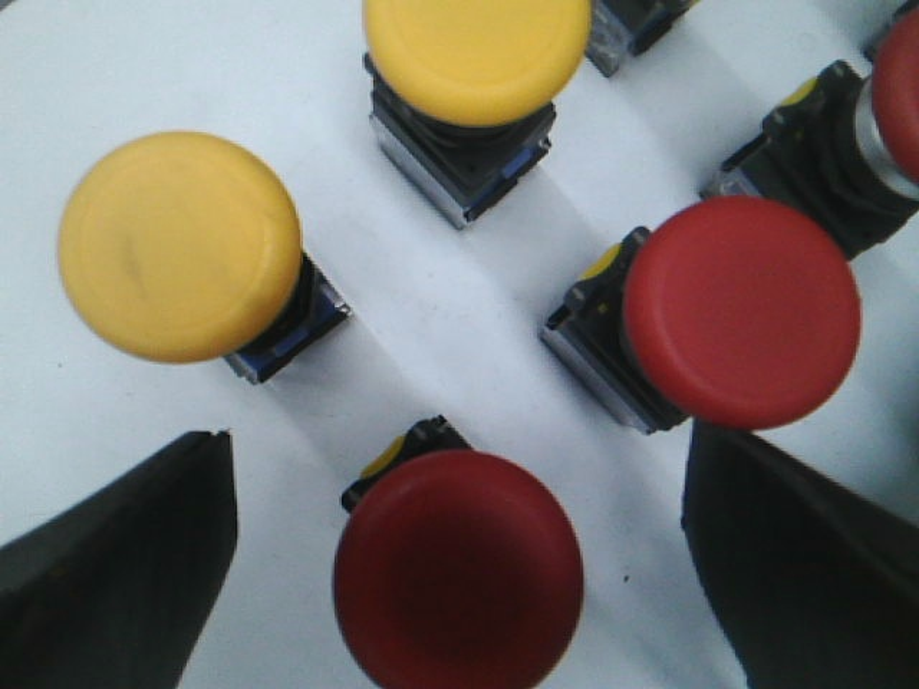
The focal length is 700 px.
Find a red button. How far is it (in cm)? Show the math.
Location: (460, 572)
Endpoints: (335, 563), (582, 563)
Apparent size = 582 − 335 = 247 px
True size ≈ 3.8 cm
Depth = focal length × true size / apparent size = 700 × 3.8 / 247 = 10.8 cm
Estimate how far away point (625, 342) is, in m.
0.138
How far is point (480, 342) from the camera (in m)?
0.186
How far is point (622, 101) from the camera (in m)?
0.196
